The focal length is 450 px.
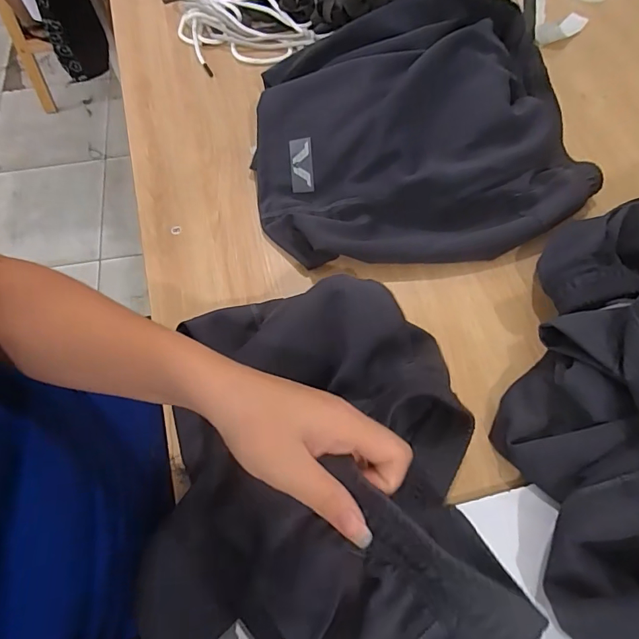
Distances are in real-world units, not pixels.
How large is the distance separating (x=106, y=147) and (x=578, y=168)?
149.4cm

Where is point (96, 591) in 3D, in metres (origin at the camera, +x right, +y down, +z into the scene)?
(-0.160, 0.193, 0.332)

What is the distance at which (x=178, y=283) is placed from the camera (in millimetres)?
461

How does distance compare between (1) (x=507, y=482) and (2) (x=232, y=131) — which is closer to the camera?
(1) (x=507, y=482)

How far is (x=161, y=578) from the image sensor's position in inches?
13.70

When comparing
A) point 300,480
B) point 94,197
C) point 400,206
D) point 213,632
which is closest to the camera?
point 300,480

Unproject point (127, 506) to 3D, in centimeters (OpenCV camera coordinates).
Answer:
(-15.5, 14.9, 37.0)

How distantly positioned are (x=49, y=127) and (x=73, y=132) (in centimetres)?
10.4

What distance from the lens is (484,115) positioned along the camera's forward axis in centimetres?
46.1

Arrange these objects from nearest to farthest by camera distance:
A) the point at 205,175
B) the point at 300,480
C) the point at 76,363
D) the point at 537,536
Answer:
the point at 300,480, the point at 76,363, the point at 537,536, the point at 205,175

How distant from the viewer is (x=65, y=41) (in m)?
1.049

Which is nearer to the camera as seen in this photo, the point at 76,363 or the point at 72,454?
the point at 76,363

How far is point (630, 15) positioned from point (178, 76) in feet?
2.146

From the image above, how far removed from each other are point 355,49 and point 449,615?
50.5 cm

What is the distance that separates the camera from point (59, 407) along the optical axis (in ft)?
1.183

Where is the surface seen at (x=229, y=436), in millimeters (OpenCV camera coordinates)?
(-53, 67, 266)

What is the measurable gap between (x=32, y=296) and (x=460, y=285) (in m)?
0.382

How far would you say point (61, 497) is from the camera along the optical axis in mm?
336

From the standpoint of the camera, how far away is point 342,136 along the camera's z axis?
1.532 ft

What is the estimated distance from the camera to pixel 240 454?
26.5cm

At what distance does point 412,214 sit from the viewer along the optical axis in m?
0.471

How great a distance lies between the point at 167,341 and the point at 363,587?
0.188 metres

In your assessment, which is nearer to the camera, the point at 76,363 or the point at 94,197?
the point at 76,363
